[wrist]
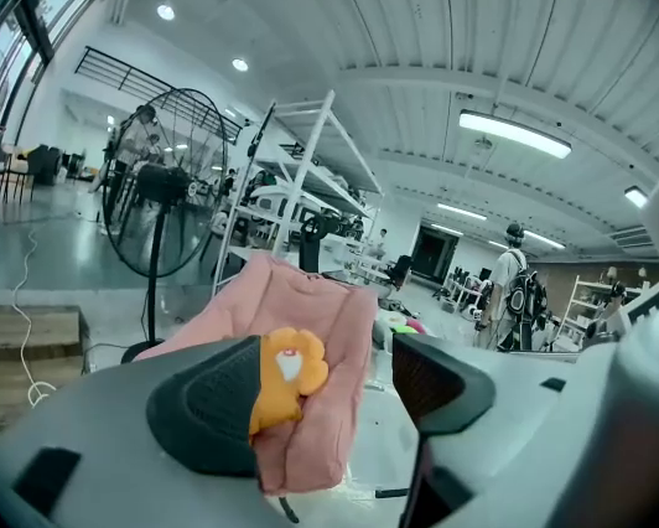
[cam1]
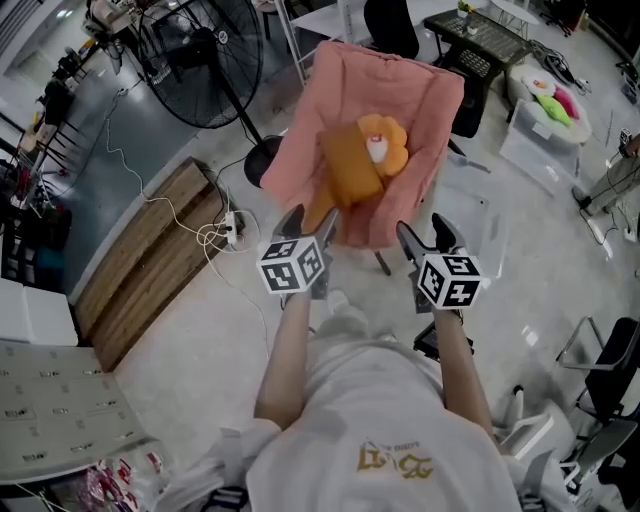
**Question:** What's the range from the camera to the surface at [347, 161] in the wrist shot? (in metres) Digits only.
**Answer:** 1.82

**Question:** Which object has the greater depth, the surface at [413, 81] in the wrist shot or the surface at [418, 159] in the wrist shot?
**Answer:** surface at [418, 159] in the wrist shot

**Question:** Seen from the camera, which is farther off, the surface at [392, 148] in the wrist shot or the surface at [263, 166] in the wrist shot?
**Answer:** surface at [392, 148] in the wrist shot

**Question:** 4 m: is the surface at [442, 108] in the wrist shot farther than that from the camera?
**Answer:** no

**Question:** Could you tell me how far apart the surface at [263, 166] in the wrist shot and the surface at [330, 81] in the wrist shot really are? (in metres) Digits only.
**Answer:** 1.38

